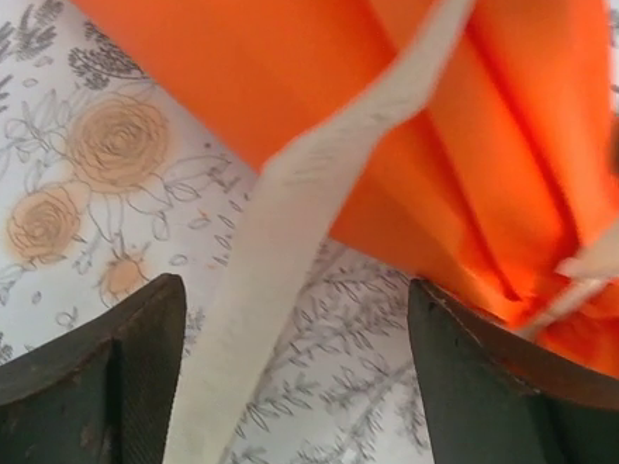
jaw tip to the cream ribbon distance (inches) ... 2.8
